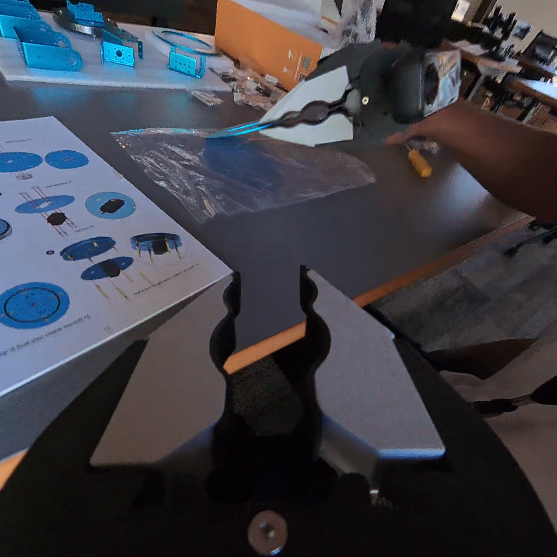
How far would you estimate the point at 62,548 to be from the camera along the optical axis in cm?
4.7

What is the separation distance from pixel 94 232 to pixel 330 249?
0.212m

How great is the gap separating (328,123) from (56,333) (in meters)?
0.307

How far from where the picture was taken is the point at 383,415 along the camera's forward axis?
0.070 m

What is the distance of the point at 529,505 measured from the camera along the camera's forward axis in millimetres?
54

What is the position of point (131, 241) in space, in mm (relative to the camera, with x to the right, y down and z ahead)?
(-120, -29, 269)

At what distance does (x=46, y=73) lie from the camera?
1.422ft

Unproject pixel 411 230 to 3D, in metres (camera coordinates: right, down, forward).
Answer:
(0.164, -0.057, 0.410)

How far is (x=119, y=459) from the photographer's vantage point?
0.198ft

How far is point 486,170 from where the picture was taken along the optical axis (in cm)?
41.0

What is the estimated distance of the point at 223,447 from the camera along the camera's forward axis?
0.231 feet

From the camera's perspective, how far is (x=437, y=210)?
47.0cm

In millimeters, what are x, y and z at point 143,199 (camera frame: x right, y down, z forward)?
(-125, -72, 312)

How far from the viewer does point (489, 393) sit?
0.315 m
